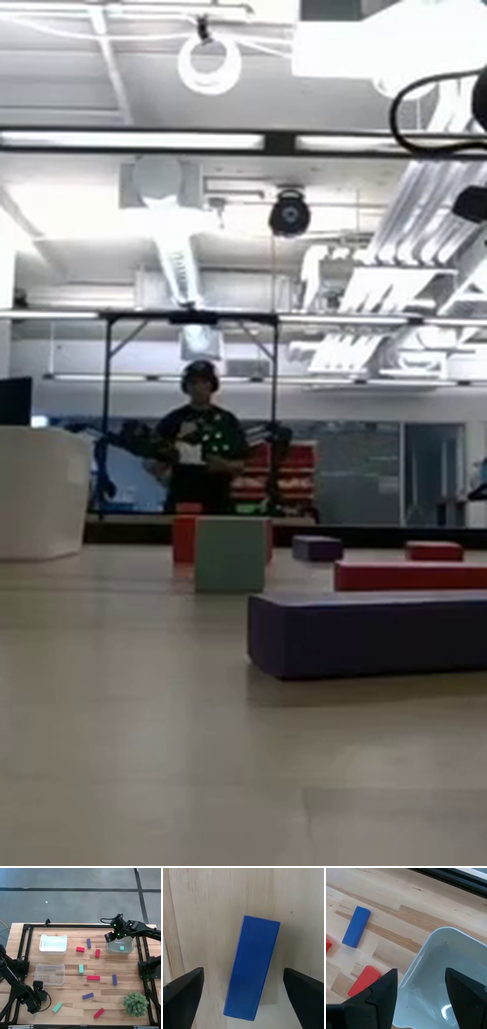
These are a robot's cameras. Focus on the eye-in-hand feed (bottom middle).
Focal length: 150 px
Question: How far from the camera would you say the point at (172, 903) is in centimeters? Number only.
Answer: 10.6

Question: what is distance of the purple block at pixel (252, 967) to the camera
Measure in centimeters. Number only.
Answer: 10.0

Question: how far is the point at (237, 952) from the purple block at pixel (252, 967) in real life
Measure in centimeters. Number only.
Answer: 1.5

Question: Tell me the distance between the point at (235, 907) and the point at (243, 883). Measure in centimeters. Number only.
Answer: 1.8

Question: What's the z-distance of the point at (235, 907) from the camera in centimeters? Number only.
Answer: 10.8

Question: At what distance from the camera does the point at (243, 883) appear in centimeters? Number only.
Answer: 10.5

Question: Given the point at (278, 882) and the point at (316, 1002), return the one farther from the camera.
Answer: point at (278, 882)

